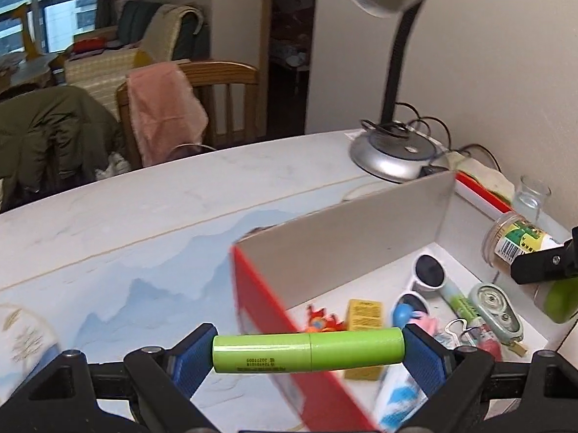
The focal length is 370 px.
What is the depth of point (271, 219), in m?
0.47
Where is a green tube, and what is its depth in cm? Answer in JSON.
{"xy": [327, 349], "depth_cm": 13.4}
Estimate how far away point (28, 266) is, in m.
0.37
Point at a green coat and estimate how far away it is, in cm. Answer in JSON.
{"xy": [45, 140], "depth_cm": 90.9}
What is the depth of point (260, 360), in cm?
13.3
